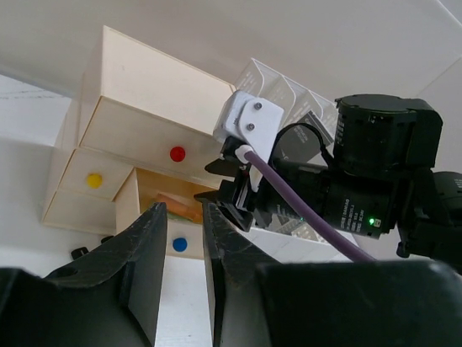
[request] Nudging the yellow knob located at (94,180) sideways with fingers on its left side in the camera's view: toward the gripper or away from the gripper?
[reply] toward the gripper
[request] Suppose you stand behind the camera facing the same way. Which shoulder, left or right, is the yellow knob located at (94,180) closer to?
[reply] left
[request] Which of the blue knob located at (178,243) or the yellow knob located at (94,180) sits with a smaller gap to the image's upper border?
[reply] the yellow knob
